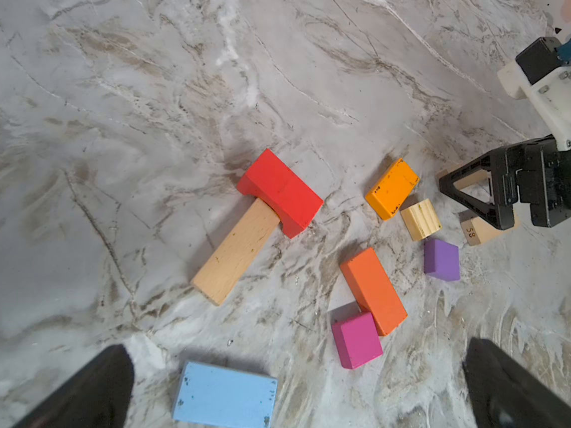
Query: To tow the magenta cube at pixel (355, 333) over to the blue block at pixel (224, 397), which way should the robot drag it, right or left?
A. left B. right
Result: A
Query: Measuring in pixels up from the bottom edge of the photo, is the orange block at pixel (365, 274) at a greater height than the blue block at pixel (224, 397)?
A. no B. yes
Result: B
Query: If the magenta cube at pixel (355, 333) were pushed straight away from the blue block at pixel (224, 397), which way would it move from the camera's view, left or right?
A. right B. left
Result: A
Query: Trimming the picture strip by strip from its top, does the orange block at pixel (365, 274) survive longer than the blue block at pixel (224, 397)?
A. yes B. no
Result: B
